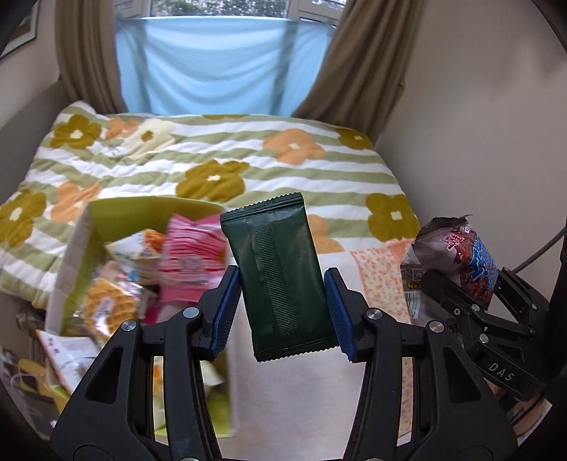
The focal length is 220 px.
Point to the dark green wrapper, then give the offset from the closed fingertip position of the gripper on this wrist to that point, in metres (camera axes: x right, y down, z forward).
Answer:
(280, 277), offset (-0.002, -0.005, -0.022)

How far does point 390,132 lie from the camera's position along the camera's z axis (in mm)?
1284

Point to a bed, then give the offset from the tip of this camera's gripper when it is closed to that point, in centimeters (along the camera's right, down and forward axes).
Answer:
(283,166), offset (0.0, -26.2, 81.6)

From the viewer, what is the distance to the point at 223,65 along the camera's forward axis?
108.6 cm

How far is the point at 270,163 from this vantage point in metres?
0.947

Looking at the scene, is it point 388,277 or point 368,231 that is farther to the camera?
point 368,231

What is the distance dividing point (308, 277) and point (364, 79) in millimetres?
1500

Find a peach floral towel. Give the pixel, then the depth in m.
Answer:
(375, 269), 0.463 m

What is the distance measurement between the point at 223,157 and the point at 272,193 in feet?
1.020

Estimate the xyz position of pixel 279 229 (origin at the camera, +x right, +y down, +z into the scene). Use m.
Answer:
(-0.002, 0.006, 0.115)

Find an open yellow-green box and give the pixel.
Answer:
(82, 255)

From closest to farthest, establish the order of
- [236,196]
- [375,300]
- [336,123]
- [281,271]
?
[281,271]
[375,300]
[236,196]
[336,123]

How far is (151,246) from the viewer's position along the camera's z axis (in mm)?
275

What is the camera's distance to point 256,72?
3.868ft

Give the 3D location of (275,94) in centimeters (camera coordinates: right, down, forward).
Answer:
(-5.8, -84.6, 131.9)

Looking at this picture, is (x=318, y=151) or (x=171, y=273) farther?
(x=318, y=151)

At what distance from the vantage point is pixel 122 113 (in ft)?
3.361

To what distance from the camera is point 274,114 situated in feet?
4.666

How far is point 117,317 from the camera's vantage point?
216 millimetres

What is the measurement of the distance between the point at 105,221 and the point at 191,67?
123.9 centimetres

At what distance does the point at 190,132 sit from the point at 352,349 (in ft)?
3.865
